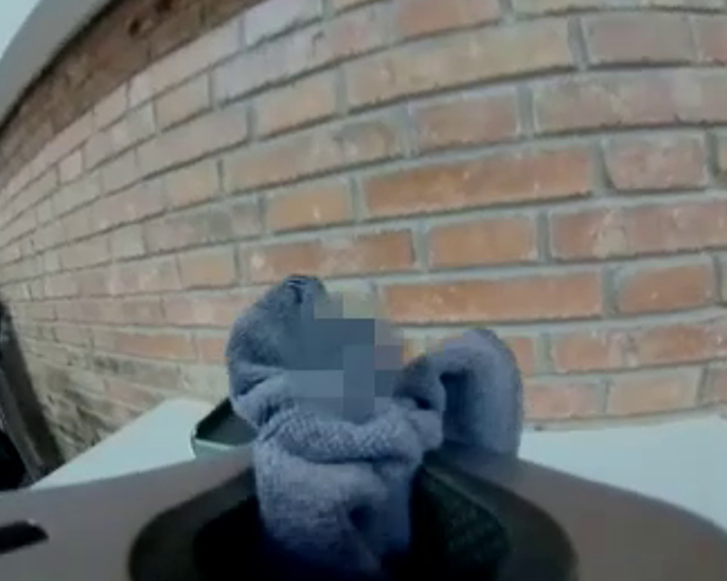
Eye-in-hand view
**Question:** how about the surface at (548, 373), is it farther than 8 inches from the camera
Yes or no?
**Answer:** yes

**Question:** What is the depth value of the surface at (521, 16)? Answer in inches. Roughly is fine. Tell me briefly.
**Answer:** Approximately 10 inches.

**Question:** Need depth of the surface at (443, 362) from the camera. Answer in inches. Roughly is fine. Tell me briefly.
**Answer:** Close to 4 inches.

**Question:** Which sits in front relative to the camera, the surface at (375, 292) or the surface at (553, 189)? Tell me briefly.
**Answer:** I'd say the surface at (553, 189).

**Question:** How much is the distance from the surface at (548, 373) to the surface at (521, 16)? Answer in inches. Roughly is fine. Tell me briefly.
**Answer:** 14 inches

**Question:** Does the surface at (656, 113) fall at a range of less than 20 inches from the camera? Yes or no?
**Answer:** yes

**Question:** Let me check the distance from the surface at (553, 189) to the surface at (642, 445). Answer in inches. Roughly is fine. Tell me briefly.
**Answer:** I'd say 11 inches.

